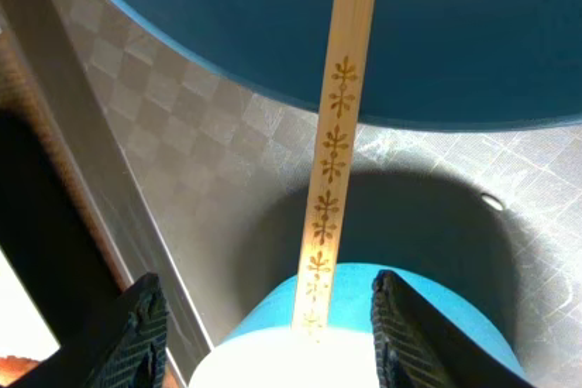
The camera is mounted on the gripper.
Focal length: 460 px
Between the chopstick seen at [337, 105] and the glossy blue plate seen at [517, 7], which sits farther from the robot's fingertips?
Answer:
the glossy blue plate
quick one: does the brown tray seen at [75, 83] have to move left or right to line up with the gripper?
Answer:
right
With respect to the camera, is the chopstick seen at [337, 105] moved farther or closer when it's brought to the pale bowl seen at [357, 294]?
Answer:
farther
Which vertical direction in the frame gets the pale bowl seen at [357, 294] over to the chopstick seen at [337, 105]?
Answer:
up
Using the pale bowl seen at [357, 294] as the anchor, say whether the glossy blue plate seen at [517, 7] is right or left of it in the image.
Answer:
right
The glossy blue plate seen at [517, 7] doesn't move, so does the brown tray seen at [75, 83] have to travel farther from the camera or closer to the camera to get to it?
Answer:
closer
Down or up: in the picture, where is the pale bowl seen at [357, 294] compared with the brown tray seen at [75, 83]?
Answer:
down
